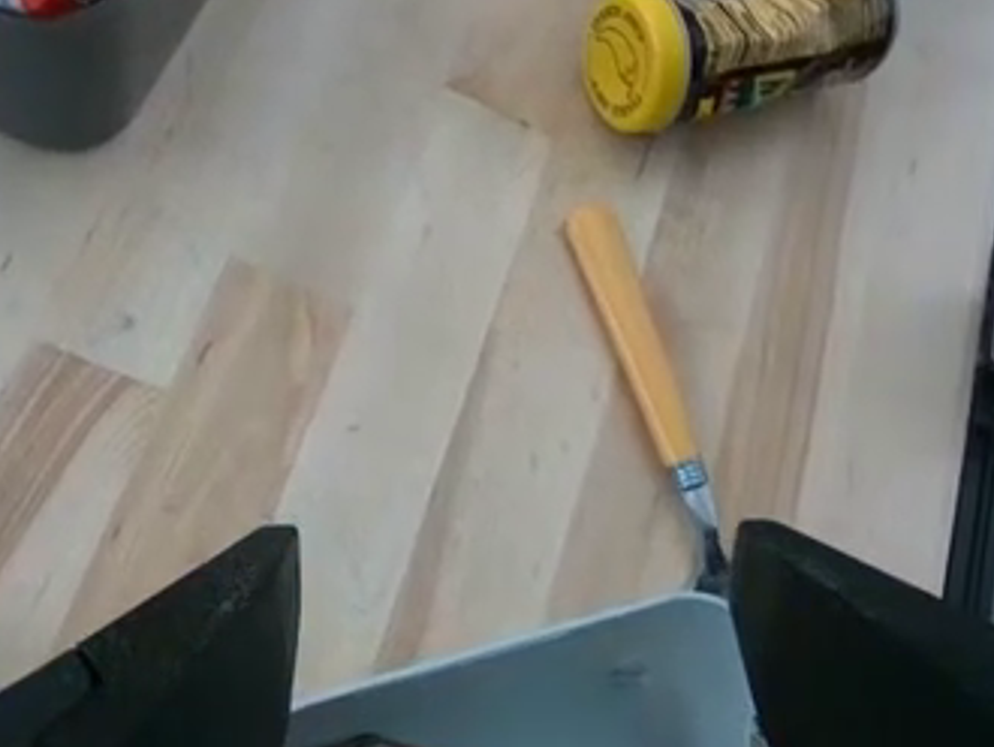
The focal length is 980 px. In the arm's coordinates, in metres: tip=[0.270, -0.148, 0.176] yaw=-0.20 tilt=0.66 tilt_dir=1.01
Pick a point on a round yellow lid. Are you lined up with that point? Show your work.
Round yellow lid: pixel (637, 37)
Spot straight below the gripper: (295, 620)
Gap right in the picture ≈ 0.101 m
Gap up in the picture ≈ 0.189 m
Picture right, in the arm's axes = (cos(yaw), sin(yaw)) = (cos(-0.20), sin(-0.20)) = (0.980, -0.199)
Picture up, in the arm's axes = (-sin(yaw), cos(yaw)) = (0.199, 0.980)
Move = gap right × picture right + gap up × picture up = 0.101 × (0.980, -0.199) + 0.189 × (0.199, 0.980) = (0.137, 0.165) m
Target = tip + move = (0.270, -0.148) + (0.137, 0.165) = (0.407, 0.017) m
Distance to move = √(0.137² + 0.165²) = 0.214 m
Lined up (within 0.02 m)? 0.214 ≥ 0.02, so no
